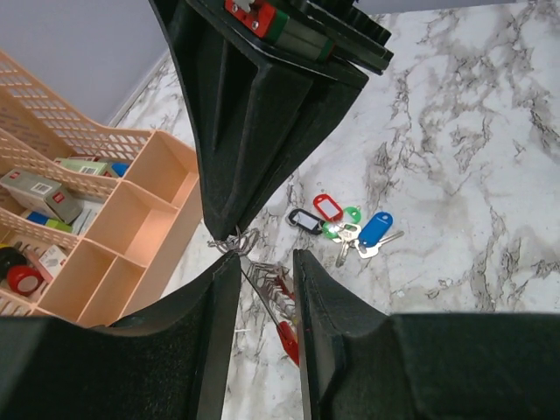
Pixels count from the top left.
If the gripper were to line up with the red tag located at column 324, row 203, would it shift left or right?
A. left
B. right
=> B
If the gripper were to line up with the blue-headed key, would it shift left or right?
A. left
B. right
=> B
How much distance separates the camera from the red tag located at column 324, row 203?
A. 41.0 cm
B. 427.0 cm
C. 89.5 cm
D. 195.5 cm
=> A
